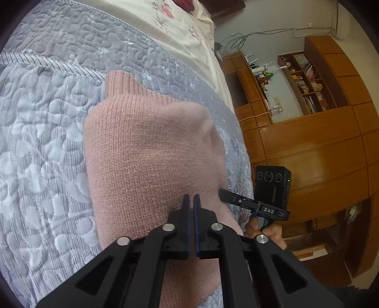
The photo places the pink knitted sweater @ (151, 151) at a depth of 5 inches.
Of the spot at (267, 60) and the spot at (310, 191), the more distant from the viewpoint is the spot at (267, 60).
The front-to-back separation from the spot at (279, 193) back to the spot at (305, 143) is 37 inches.
